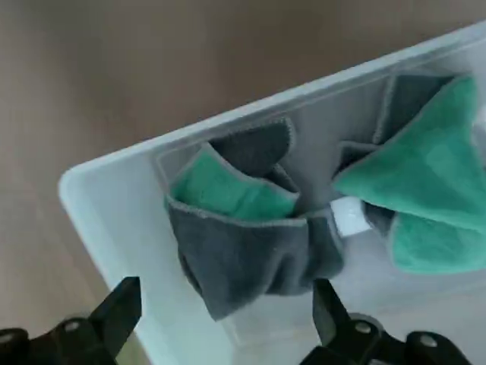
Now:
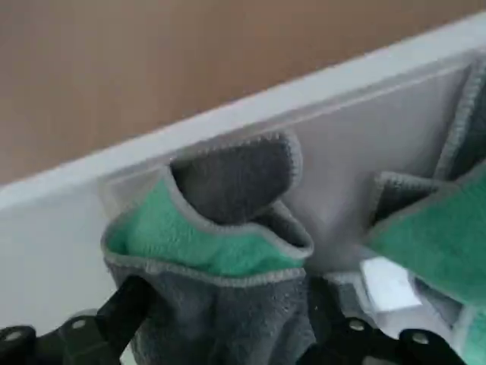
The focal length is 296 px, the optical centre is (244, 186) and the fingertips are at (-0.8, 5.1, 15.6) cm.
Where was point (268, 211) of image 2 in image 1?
[272, 170]
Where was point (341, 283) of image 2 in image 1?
[318, 217]
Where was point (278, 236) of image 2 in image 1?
[279, 186]
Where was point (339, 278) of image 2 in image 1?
[317, 214]
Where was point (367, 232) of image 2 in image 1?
[334, 179]
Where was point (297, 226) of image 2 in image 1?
[289, 181]
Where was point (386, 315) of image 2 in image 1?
[347, 240]
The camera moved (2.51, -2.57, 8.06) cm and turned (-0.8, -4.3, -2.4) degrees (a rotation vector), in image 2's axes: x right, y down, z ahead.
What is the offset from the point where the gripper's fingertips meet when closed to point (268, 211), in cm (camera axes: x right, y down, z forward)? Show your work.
Match in image 1: (272, 170)
Lens distortion: small
Corrected for the turn = (272, 170) rotated by (0.8, 4.3, 2.4) degrees = (295, 167)
Disparity in y = 167 - 211 = -44 px
Pixels from centre = 167 - 186 = -19 px
Depth = (focal length × move down - pixels from centre × move ahead) / disparity = (296 × (-2.57) - (-19) × 8.06) / (-44) = (-760.72 - (-153.14)) / (-44) = -607.58 / (-44) = 13.8 cm
Right of the camera = (x - centre x) × depth / focal length = (268 - 244) × 13.8 / 296 = 1.1 cm
Down from the camera = (y - centre y) × depth / focal length = (211 - 186) × 13.8 / 296 = 1.2 cm
Offset = (right, down, depth) - fingertips = (1.1, 1.2, 13.8) - (-0.8, 5.1, 15.6) = (1.9, -3.9, -1.8) cm
Would the fingertips close on that exact spot? no
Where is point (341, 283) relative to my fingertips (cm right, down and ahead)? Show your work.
Match in image 1: (318, 217)
Lens distortion: small
Corrected for the turn = (318, 217) rotated by (0.8, 4.3, 2.4) degrees = (341, 217)
Disparity in y = 217 - 283 = -66 px
Pixels from centre = 217 - 186 = 31 px
Depth = (focal length × move down - pixels from centre × move ahead) / disparity = (296 × (-2.57) - 31 × 8.06) / (-66) = (-760.72 - 249.86) / (-66) = -1010.58 / (-66) = 15.3 cm
Right of the camera = (x - centre x) × depth / focal length = (341 - 244) × 15.3 / 296 = 5.0 cm
Down from the camera = (y - centre y) × depth / focal length = (283 - 186) × 15.3 / 296 = 5.0 cm
Offset = (right, down, depth) - fingertips = (5.0, 5.0, 15.3) - (-0.8, 5.1, 15.6) = (5.8, -0.1, -0.3) cm
Would the fingertips close on that exact spot? no
